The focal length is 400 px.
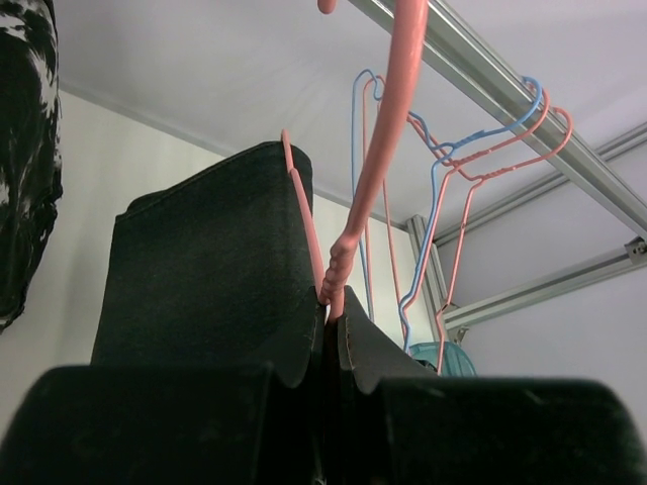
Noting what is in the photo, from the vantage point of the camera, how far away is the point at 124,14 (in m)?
0.543

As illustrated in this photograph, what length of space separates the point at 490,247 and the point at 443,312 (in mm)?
244

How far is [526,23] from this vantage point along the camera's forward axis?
0.581 meters

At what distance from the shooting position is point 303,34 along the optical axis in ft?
1.946

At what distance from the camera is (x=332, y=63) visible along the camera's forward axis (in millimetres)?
640

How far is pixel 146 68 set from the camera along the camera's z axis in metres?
0.618

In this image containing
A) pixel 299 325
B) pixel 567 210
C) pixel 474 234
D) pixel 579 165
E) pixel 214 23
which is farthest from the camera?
pixel 474 234

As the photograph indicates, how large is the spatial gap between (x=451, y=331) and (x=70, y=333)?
29.57 inches

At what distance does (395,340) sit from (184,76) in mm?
648

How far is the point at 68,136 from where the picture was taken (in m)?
0.579

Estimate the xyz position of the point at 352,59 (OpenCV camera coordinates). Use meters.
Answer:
(0.038, -0.298, 0.637)

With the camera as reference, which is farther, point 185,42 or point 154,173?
point 154,173

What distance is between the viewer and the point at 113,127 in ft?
2.087

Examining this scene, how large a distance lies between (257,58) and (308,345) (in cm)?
62.9

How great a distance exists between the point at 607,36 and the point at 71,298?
0.865 m

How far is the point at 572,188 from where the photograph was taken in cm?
91.0

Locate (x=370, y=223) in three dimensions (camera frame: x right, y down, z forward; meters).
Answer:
(0.103, -0.048, 0.980)

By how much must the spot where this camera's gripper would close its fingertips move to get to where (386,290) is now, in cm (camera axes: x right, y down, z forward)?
(13.1, 8.9, 75.6)

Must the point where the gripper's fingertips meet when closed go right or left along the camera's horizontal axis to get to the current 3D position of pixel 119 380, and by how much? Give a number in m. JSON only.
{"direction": "left", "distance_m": 0.019}

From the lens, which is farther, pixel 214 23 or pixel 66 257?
pixel 214 23

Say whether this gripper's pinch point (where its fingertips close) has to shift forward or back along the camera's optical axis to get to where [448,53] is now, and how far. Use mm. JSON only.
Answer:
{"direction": "forward", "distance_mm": 134}

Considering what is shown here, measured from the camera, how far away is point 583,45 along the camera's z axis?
624 mm

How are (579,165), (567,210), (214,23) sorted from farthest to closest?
(567,210), (214,23), (579,165)

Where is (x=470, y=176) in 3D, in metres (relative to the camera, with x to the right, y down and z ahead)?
(0.332, -0.157, 0.923)

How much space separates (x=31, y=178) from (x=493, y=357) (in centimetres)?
97.2

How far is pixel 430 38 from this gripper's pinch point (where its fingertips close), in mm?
213

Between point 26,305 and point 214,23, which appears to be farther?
point 214,23
